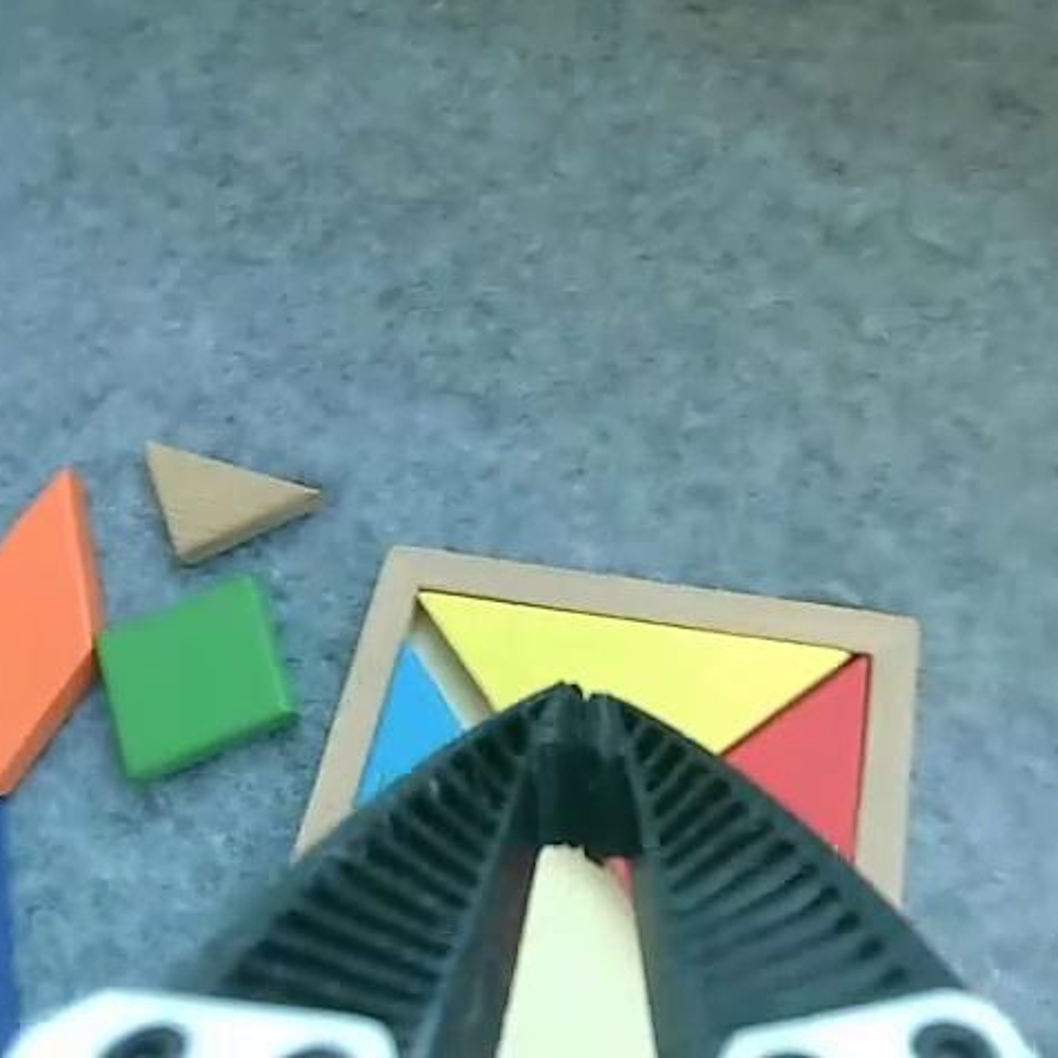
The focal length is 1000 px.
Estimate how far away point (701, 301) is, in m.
0.269
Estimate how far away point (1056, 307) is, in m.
0.269
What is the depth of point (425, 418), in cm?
25.4
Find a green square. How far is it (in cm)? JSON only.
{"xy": [192, 674], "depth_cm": 21.7}
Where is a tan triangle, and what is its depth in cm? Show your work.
Pixel: (216, 503)
Edge pixels: (210, 557), (235, 467)
Size in pixels = √((235 − 210)² + (557 − 467)²) = 93 px
Physical size ≈ 2.2 cm
Distance from the camera = focal length × physical size / size in pixels = 1000 × 2.2 / 93 = 23.7 cm
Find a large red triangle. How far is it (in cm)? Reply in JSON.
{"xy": [805, 756], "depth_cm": 20.8}
